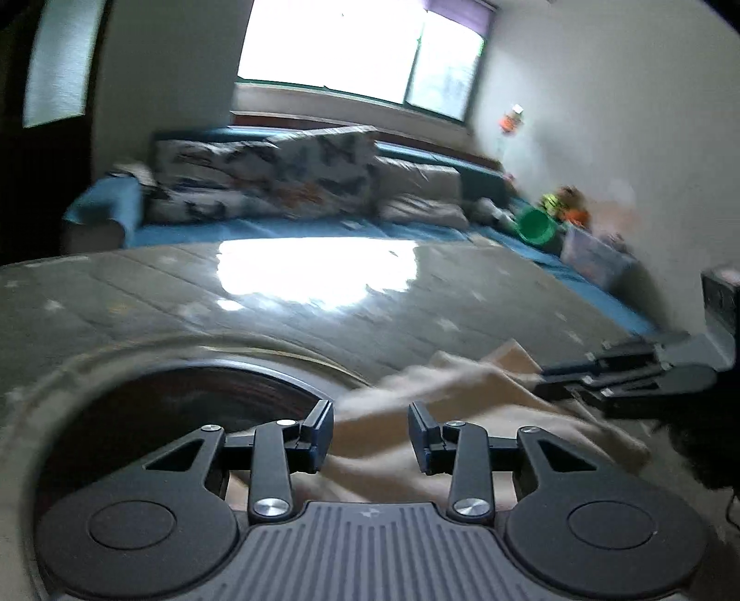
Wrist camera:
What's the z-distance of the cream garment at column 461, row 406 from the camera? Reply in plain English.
22.4 centimetres, roughly.

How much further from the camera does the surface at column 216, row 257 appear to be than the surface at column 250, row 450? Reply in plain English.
Close to 28.1 centimetres.

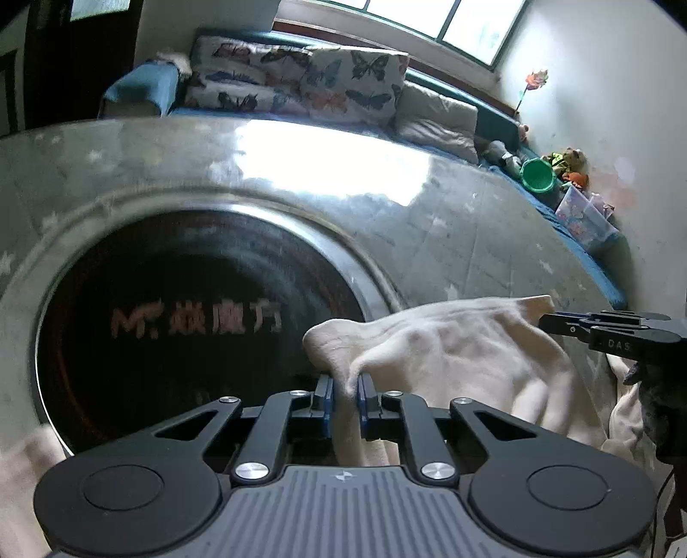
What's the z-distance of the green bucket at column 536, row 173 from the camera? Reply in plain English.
173.1 centimetres, roughly.

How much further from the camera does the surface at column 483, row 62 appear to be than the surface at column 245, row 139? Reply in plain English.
Close to 176.3 centimetres.

